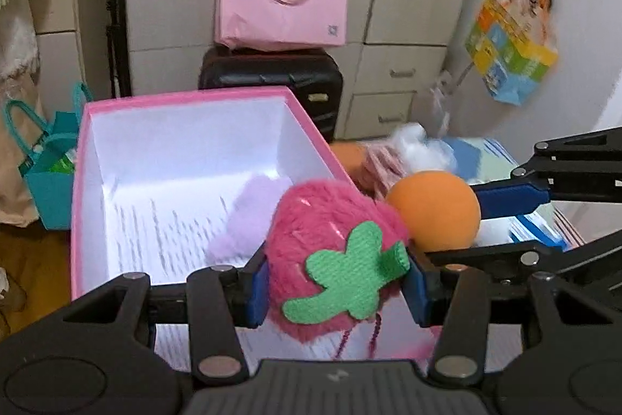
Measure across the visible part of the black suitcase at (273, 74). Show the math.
Physical span ~ 36.3 cm
Edge pixels: (211, 49), (340, 102)
Span in the image = sqrt((340 - 211)**2 + (102 - 49)**2) = 139 px
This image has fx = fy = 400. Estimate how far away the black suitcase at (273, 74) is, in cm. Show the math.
Distance from the camera = focal length * physical span / span in the image = 400 * 36.3 / 139 = 104.5 cm
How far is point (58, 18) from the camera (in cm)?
90.0
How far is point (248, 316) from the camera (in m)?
0.106
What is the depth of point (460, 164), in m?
0.547
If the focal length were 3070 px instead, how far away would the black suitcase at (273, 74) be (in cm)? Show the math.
Distance from the camera = focal length * physical span / span in the image = 3070 * 36.3 / 139 = 801.7 cm
